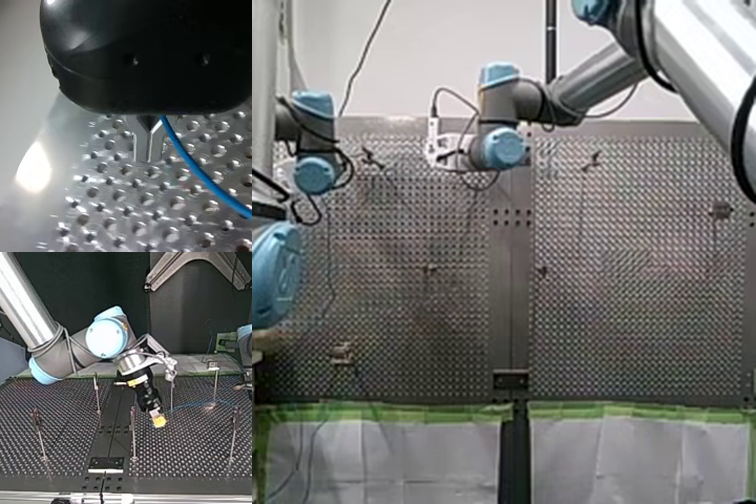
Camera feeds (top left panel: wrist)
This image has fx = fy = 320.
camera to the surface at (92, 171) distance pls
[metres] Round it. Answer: 0.23 m.
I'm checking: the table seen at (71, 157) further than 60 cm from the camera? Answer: Nope.
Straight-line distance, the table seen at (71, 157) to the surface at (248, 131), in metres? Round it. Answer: 0.13 m.
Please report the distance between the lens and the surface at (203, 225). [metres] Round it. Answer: 0.19 m.
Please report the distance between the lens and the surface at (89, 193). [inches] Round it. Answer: 9 in.
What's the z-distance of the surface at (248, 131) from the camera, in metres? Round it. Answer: 0.21 m.
